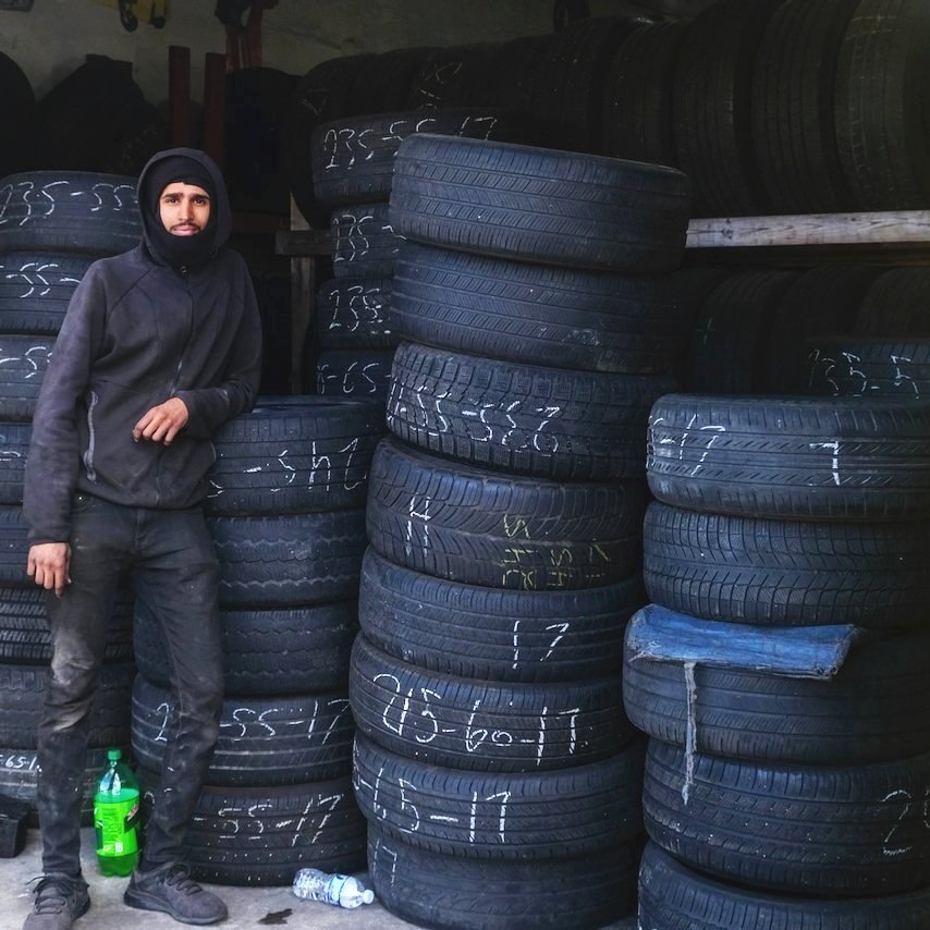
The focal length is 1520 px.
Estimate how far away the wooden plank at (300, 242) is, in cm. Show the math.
Edges: (275, 243), (332, 243)
Actual span: about 26.7 cm
Span in the image = 332 - 275 = 57 px
Depth = focal length * actual span / span in the image = 1520 * 26.7 / 57 = 712.0 cm
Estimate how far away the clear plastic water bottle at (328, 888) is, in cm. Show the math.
Edges: (292, 882), (375, 899)
Actual span: about 26.2 cm
Span in the image = sqrt((375 - 292)^2 + (899 - 882)^2) = 85 px
Depth = focal length * actual span / span in the image = 1520 * 26.2 / 85 = 468.5 cm
